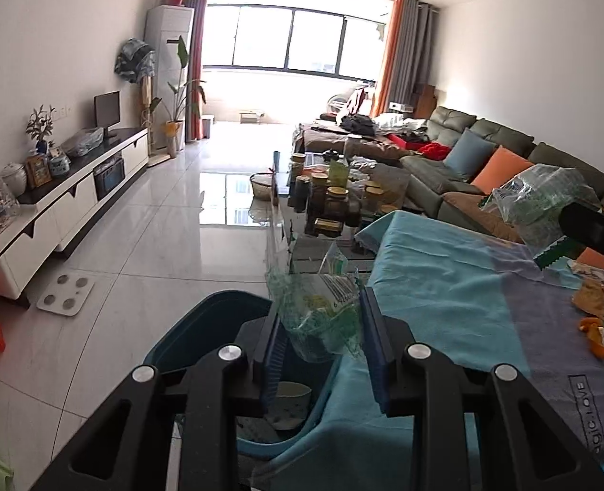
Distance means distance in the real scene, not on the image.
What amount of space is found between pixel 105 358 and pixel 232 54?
485.6cm

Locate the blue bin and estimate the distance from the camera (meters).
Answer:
(206, 334), 0.379 meters

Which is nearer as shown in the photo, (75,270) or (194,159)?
(75,270)

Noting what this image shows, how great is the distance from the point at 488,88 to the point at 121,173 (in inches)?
137.13

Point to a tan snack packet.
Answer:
[590,298]

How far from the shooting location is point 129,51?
6.686ft

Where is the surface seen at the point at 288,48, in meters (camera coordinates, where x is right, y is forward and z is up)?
(-0.290, 4.159, 3.306)

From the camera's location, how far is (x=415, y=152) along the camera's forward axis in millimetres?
2480

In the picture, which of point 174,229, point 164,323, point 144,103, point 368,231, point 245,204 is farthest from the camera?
point 144,103

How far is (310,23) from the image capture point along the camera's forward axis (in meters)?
3.91

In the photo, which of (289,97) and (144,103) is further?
(289,97)

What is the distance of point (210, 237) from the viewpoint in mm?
1779

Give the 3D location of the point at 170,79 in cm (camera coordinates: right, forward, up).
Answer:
(-150.4, 262.9, 179.7)

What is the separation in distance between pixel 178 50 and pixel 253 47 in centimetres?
208.1

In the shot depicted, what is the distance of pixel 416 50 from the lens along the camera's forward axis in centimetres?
302.2

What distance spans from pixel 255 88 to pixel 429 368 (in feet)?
17.05

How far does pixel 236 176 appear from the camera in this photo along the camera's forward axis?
8.743ft

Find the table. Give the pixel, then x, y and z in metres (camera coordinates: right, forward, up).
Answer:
[440,295], at (0.190, 0.370, -0.073)

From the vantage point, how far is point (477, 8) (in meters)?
2.02

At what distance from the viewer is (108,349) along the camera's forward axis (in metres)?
0.96
